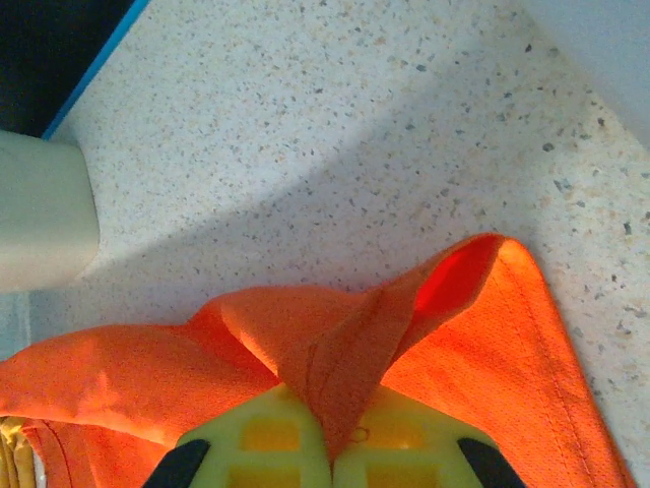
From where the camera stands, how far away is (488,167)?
0.532 feet

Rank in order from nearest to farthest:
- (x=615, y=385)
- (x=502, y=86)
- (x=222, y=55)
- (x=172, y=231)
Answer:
(x=615, y=385) → (x=502, y=86) → (x=222, y=55) → (x=172, y=231)

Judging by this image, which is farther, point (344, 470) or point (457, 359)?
point (457, 359)

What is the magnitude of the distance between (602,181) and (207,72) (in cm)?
24.0

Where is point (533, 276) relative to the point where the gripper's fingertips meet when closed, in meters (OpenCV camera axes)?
(0.077, -0.024, 0.056)

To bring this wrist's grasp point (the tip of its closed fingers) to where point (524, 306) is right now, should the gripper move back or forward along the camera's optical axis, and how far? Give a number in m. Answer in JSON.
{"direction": "forward", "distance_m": 0.057}

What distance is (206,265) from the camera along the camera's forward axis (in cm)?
26.9

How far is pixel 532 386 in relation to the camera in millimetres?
147

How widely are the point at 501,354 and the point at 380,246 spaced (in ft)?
0.232

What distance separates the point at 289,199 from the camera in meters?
0.225

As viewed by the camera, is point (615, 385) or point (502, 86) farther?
point (502, 86)

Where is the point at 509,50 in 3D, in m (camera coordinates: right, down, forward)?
(0.073, -0.079, 0.157)

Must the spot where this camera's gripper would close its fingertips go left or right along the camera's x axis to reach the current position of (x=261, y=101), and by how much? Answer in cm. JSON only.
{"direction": "left", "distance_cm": 4.0}

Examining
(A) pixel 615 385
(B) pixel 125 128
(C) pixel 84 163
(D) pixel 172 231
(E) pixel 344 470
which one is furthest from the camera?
(C) pixel 84 163

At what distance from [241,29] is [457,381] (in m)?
0.236

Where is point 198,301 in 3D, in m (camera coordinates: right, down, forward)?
(-0.088, 0.037, 0.275)

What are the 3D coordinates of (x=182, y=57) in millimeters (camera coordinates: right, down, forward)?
(-104, -138, 285)

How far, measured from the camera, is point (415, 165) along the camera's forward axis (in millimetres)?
181

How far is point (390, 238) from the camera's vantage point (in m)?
0.188

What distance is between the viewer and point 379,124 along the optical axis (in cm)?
19.2

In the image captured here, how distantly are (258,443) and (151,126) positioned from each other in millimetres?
298

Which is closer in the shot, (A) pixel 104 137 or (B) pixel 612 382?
(B) pixel 612 382

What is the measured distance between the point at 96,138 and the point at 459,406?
0.371m

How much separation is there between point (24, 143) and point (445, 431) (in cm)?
41.2

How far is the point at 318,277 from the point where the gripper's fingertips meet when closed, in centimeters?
12.2

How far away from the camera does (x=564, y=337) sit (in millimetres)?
143

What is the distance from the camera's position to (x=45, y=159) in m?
0.347
